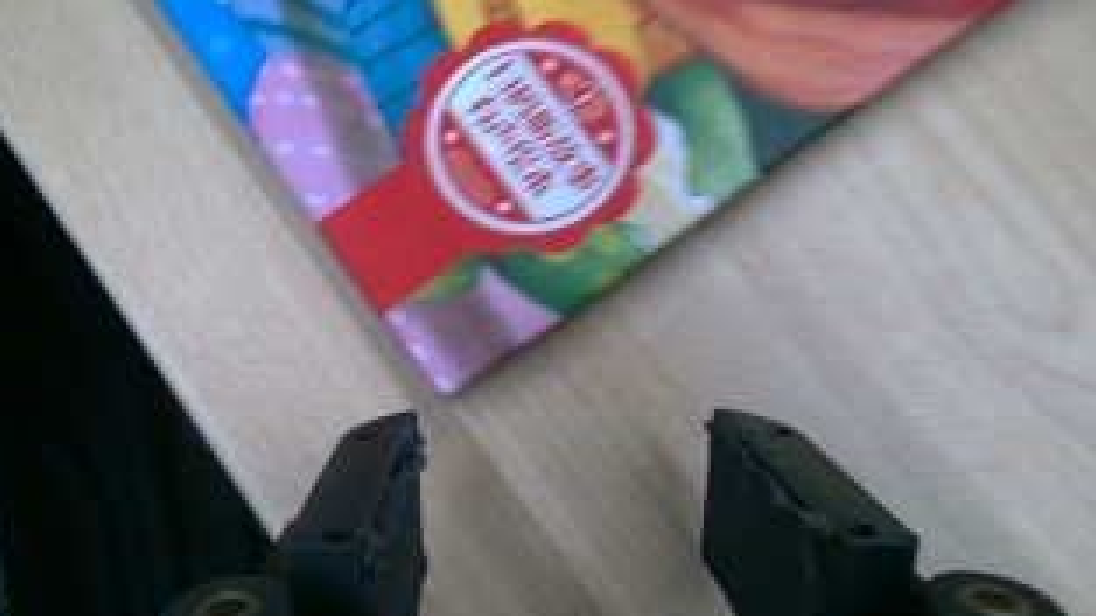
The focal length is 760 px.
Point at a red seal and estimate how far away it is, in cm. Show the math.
Pixel: (526, 127)
Opposite edges: (349, 262), (628, 68)
Apparent size = √((628 - 349)² + (262 - 68)²) = 340 px
Real size ≈ 4.8 cm
Depth = focal length × real size / apparent size = 760 × 4.8 / 340 = 10.7 cm
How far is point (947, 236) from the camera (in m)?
0.119
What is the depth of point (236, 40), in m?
0.110
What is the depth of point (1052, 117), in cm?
12.0
